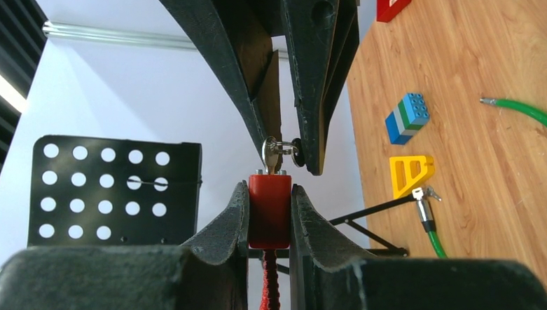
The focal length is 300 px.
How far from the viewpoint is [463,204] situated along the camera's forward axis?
1.587ft

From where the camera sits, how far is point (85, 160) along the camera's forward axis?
0.485 m

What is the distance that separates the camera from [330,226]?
0.314 feet

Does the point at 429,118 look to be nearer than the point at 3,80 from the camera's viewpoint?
Yes

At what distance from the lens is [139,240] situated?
1.649 feet

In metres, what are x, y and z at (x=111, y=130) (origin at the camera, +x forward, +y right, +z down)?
(0.829, -0.445, -0.066)

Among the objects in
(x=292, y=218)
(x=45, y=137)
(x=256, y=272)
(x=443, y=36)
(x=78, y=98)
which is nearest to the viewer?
(x=292, y=218)

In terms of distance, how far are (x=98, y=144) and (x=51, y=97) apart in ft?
1.667

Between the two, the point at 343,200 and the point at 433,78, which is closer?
the point at 433,78

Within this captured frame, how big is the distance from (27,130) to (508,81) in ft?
3.434

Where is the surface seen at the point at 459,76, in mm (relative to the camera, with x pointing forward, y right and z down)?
(507, 315, -133)

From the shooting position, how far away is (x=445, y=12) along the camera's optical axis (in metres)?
0.546

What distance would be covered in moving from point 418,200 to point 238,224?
0.555 meters

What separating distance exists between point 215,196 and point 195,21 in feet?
2.370

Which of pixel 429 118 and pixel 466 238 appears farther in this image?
pixel 429 118

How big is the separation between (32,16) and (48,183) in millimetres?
2940

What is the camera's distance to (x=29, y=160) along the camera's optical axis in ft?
2.508

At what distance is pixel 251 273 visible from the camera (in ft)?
2.430

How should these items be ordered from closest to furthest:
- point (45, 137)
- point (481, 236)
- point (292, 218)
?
1. point (292, 218)
2. point (481, 236)
3. point (45, 137)

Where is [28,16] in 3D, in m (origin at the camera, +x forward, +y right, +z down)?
(2.503, -2.032, -1.146)

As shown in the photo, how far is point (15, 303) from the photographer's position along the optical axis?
31 mm

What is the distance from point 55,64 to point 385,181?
38.51 inches

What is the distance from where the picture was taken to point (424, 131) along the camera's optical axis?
0.589 metres
